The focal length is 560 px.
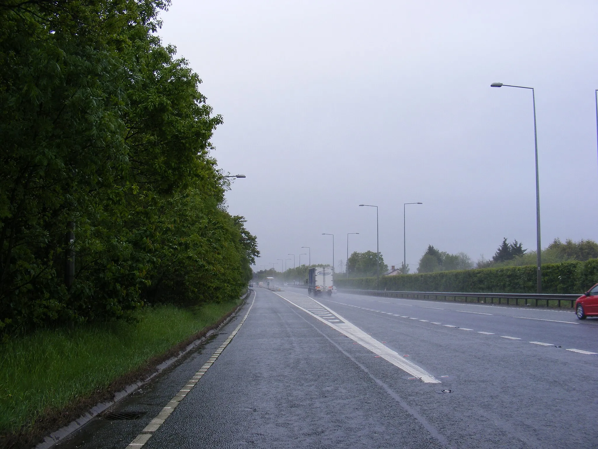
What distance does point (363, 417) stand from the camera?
660 cm

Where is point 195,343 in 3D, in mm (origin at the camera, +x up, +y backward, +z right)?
(-3367, -15781, -2922)

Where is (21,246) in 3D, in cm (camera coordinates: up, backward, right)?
(-38, -958, -475)

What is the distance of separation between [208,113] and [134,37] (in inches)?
80.8

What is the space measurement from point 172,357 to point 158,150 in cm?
486

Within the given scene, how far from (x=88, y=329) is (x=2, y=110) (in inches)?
254

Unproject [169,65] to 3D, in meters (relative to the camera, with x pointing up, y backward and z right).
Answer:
(3.19, -11.19, -2.59)

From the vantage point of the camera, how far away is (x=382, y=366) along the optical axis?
1048 cm

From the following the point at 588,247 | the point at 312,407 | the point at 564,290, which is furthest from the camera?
the point at 588,247

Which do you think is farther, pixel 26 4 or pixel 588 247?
pixel 588 247

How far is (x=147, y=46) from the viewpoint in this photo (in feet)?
37.3

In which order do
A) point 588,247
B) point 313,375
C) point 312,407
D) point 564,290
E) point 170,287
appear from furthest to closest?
1. point 588,247
2. point 564,290
3. point 170,287
4. point 313,375
5. point 312,407

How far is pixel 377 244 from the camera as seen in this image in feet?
234

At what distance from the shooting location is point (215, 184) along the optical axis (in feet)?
68.6

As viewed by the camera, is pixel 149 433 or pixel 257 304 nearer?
pixel 149 433

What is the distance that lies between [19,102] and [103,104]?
3.39ft

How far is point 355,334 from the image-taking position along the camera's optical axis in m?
17.2

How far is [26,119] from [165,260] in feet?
39.3

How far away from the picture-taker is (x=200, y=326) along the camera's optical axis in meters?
19.1

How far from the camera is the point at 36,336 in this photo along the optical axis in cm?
973

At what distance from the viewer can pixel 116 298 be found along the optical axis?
470 inches

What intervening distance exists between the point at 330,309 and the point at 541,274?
13573mm

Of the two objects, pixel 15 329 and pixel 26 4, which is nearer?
pixel 26 4
